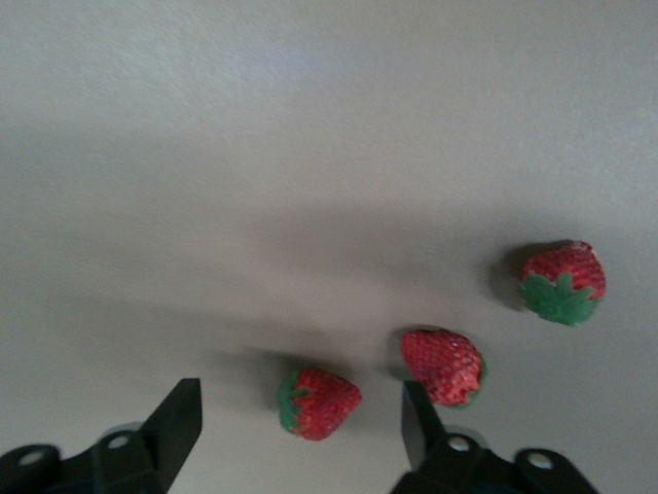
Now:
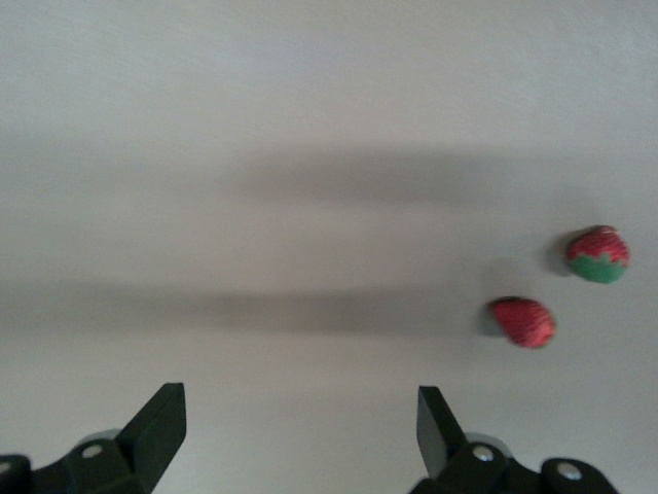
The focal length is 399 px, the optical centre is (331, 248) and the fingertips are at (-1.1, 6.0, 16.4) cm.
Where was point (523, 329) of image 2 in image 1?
[433, 374]
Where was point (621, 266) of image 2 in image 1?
[589, 297]
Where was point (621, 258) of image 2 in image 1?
[589, 286]
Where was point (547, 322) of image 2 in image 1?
[470, 369]
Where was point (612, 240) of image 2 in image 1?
[581, 258]
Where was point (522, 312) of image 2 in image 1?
[435, 349]
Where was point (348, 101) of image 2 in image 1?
out of view
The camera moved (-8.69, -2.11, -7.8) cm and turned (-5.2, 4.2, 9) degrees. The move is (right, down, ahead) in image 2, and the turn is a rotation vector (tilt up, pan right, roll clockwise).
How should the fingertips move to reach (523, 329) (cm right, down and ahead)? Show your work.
Same point in image 1: (433, 374)
Lens distortion: small
With the camera's turn undone = (433, 374) rotated by (5.2, -4.2, -9) degrees = (415, 319)
Parallax in x = 415 − 523 = -108 px
Pixels from centre = 415 − 331 = 84 px
Depth = (focal length × move right − pixels from centre × move ahead) ÷ parallax = (399 × (-8.69) − 84 × (-7.8)) ÷ (-108) = (-3467.31 − (-655.2)) ÷ (-108) = -2812.11 ÷ (-108) = 26.0 cm
Right of the camera ≈ 12.7 cm
Down from the camera ≈ 5.4 cm
Offset = (right, down, depth) − fingertips = (12.7, 5.4, 26.0) − (-1.1, 6.0, 16.4) = (13.8, -0.6, 9.6) cm
If I closed now, would that point be between the fingertips? no
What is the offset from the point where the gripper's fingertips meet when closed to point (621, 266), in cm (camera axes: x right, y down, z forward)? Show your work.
Same point in image 1: (589, 297)
Lens distortion: small
With the camera's turn undone = (589, 297) rotated by (5.2, -4.2, -9) degrees = (550, 223)
Parallax in x = 550 − 621 = -71 px
Pixels from centre = 550 − 331 = 219 px
Depth = (focal length × move right − pixels from centre × move ahead) ÷ parallax = (399 × (-8.69) − 219 × (-7.8)) ÷ (-71) = (-3467.31 − (-1708.2)) ÷ (-71) = -1759.11 ÷ (-71) = 24.8 cm
Right of the camera ≈ 18.2 cm
Down from the camera ≈ 1.1 cm
Offset = (right, down, depth) − fingertips = (18.2, 1.1, 24.8) − (-1.1, 6.0, 16.4) = (19.3, -4.9, 8.4) cm
If I closed now, would that point be between the fingertips? no
